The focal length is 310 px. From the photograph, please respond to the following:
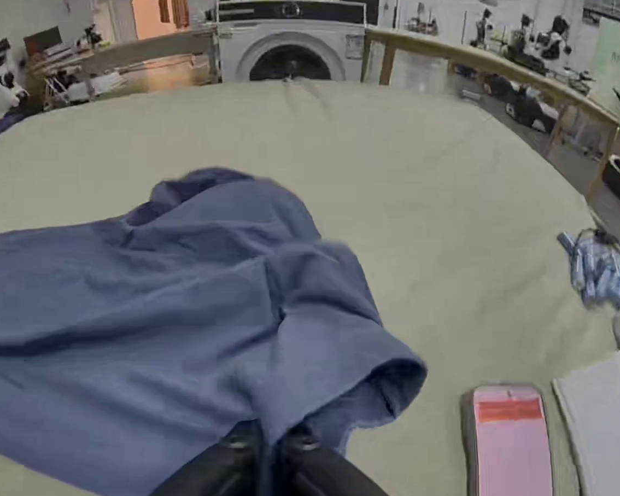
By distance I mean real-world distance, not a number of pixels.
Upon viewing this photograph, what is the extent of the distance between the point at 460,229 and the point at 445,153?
230mm

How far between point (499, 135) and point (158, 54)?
1425 millimetres

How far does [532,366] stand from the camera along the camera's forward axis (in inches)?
8.92

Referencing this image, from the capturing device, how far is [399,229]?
34.2cm

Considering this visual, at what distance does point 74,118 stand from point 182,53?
0.78 m

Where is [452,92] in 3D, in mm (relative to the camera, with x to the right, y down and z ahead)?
(1998, -2171, 3736)

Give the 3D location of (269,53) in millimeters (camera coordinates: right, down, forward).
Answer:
(-140, -821, 1147)

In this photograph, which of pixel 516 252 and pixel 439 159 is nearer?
pixel 516 252

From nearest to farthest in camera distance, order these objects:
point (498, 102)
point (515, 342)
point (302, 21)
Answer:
1. point (515, 342)
2. point (302, 21)
3. point (498, 102)

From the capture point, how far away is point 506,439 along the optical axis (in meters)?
0.17

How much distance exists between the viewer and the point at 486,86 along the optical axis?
410.8cm

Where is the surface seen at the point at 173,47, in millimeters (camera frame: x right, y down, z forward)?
(-589, -962, 1175)

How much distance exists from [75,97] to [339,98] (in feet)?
12.57

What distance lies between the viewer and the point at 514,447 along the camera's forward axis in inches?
6.55

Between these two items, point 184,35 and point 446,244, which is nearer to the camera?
point 446,244

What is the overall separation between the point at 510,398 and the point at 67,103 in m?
4.89

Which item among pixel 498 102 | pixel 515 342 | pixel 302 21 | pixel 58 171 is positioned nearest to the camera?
pixel 515 342

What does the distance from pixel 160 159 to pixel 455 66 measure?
263.71 inches

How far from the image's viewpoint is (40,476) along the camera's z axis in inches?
4.64

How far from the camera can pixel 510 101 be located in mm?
3233

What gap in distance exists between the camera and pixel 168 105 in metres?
0.67

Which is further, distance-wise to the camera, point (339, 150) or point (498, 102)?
point (498, 102)

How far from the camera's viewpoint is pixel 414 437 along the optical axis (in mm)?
181
